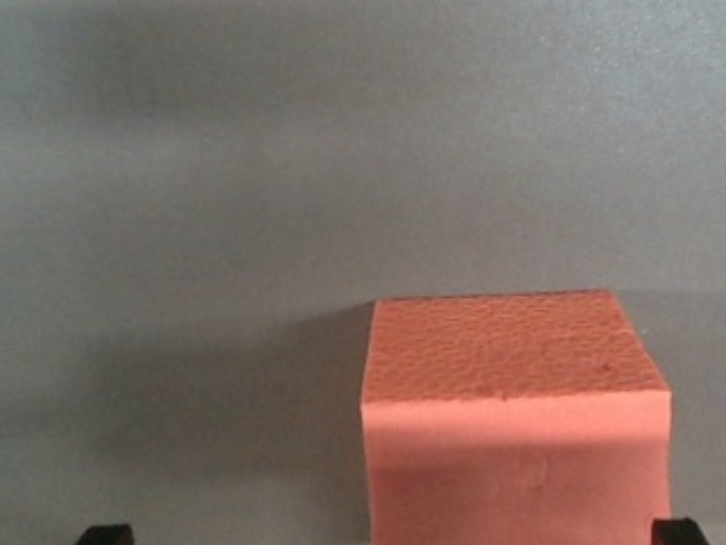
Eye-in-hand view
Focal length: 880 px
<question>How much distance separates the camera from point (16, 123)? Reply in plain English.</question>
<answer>The distance from the camera to point (16, 123) comes out to 0.221 meters.</answer>
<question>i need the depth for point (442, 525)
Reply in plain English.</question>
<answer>From the lens, point (442, 525) is about 0.176 meters away.</answer>
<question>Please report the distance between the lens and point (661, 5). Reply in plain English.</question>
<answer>In this image, the depth of point (661, 5) is roughly 0.200 meters.</answer>
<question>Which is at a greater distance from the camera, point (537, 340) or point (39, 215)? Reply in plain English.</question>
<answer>In this photo, of point (537, 340) and point (39, 215), the more distant one is point (39, 215).</answer>
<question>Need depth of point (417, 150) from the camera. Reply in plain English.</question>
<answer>From the viewpoint of this photo, point (417, 150) is 0.214 meters away.</answer>
